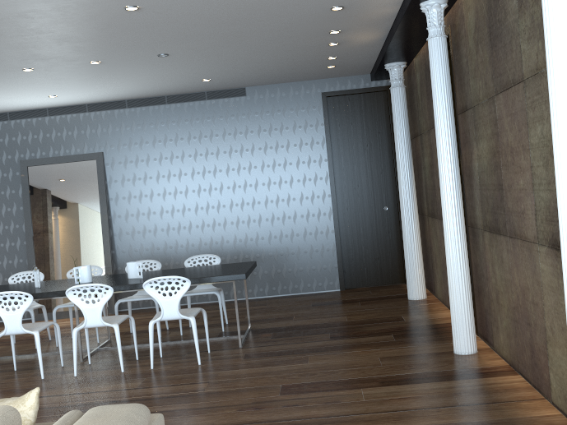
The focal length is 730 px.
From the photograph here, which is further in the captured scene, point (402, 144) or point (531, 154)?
point (402, 144)

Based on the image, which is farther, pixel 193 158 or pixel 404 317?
pixel 193 158

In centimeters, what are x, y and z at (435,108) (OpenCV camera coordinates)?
(124, -85, 595)

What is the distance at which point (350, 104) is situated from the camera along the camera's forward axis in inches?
407

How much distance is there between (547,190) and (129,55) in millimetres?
4671

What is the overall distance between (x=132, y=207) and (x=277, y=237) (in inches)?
83.7

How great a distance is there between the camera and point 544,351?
455 centimetres

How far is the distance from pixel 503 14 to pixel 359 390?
109 inches

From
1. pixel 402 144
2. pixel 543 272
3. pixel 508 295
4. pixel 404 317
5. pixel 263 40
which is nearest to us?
pixel 543 272

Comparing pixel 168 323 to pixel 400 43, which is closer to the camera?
pixel 400 43

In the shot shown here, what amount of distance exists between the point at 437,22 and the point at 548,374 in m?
2.93

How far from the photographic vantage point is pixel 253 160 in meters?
10.3

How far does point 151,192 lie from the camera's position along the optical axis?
10421 mm

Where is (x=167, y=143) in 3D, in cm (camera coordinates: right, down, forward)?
(-165, -98, 1038)

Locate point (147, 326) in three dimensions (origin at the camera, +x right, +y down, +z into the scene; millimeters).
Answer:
(-1653, 1393, 8897)

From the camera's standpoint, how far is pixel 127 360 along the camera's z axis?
706cm

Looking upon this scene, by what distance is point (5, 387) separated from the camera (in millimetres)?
6435

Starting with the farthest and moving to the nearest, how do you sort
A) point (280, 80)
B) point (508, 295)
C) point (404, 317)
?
point (280, 80)
point (404, 317)
point (508, 295)

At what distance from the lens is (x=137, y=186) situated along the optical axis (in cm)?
1043

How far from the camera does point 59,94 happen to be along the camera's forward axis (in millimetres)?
9416

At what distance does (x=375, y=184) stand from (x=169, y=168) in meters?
2.94

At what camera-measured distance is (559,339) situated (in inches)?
167

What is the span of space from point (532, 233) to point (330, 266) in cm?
588
